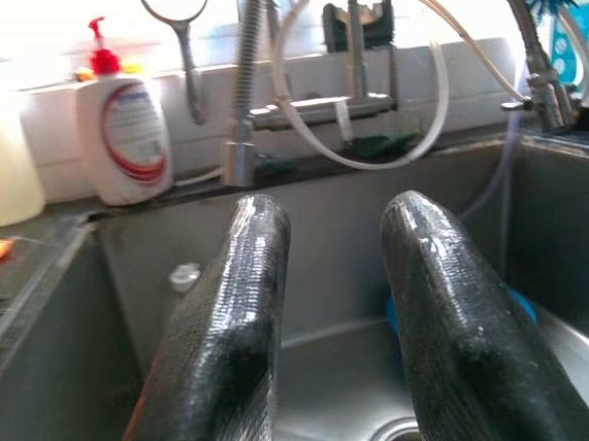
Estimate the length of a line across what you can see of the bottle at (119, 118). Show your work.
True size ≈ 15.7 cm
Opposite edges: (108, 49), (134, 202)
Size in pixels = √((134 − 108)² + (202 − 49)²) = 155 px
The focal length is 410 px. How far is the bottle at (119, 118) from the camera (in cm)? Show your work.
Depth = focal length × true size ÷ size in pixels = 410 × 15.7 ÷ 155 = 41.5 cm
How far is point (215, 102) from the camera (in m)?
0.486
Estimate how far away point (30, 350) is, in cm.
25.0
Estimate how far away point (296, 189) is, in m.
0.473
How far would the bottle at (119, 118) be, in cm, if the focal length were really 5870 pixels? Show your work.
Depth = focal length × true size ÷ size in pixels = 5870 × 15.7 ÷ 155 = 594.6 cm
